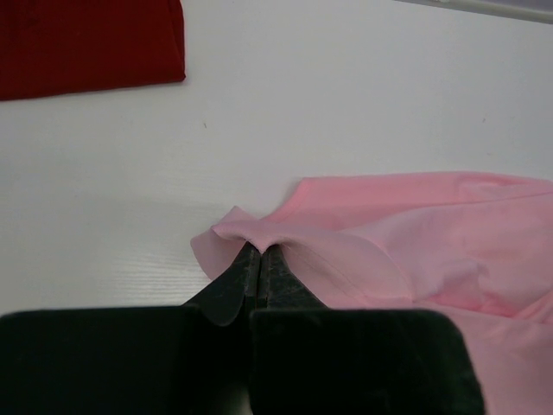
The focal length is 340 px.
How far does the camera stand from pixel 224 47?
0.423 meters

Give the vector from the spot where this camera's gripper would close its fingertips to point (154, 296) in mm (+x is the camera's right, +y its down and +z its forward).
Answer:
(-113, 65, 172)

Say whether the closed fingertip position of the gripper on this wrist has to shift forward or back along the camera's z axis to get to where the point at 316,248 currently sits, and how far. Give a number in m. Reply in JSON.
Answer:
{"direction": "forward", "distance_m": 0.138}

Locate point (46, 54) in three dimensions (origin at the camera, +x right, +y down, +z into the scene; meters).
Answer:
(-0.255, -0.172, 0.366)

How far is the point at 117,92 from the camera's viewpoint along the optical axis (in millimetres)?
384

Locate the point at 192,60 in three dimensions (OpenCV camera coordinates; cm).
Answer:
(-10.6, -18.5, 41.1)

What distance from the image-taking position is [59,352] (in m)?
0.032

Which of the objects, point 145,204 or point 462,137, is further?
point 462,137

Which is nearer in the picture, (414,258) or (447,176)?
(414,258)

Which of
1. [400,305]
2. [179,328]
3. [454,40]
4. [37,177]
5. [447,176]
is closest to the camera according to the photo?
[179,328]

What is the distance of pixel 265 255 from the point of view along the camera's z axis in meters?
0.124

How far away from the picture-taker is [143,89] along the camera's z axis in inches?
15.34

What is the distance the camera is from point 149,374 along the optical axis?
0.101 feet

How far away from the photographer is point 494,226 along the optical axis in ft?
1.165

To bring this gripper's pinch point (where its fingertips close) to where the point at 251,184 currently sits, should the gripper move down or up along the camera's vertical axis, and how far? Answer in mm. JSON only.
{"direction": "up", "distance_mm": 47}

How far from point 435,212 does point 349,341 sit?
352 mm

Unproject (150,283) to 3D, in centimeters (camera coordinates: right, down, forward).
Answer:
(-12.4, 6.8, 32.6)

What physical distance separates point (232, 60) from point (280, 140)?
0.124 metres

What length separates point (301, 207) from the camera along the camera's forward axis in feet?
1.163

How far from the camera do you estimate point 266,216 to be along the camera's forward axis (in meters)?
0.358

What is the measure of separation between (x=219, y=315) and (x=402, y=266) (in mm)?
280

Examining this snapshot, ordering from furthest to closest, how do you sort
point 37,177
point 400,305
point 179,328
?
point 37,177 → point 400,305 → point 179,328

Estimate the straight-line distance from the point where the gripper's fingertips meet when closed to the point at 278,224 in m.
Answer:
0.187

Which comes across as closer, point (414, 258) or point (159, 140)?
point (414, 258)

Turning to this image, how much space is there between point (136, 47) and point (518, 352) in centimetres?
51.1

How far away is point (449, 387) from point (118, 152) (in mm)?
390

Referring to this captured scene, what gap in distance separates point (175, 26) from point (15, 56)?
176 millimetres
